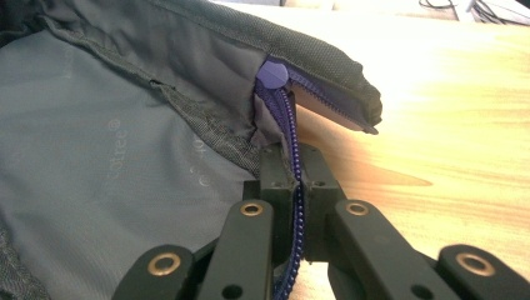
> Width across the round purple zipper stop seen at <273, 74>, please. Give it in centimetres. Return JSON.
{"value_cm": 1}
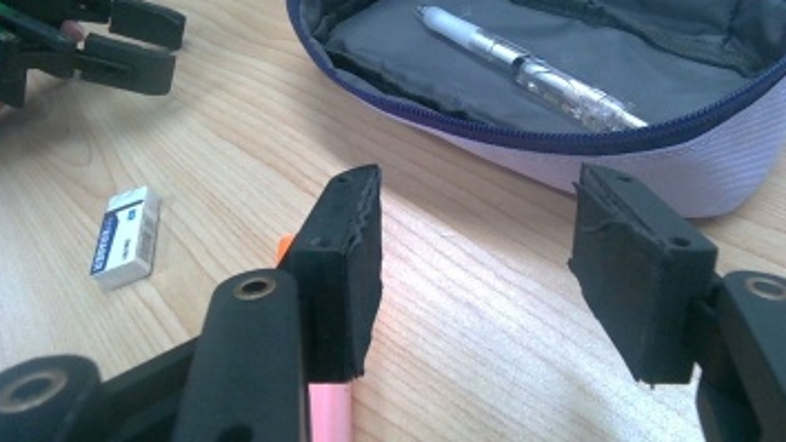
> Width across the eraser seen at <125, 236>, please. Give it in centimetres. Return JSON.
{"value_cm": 2}
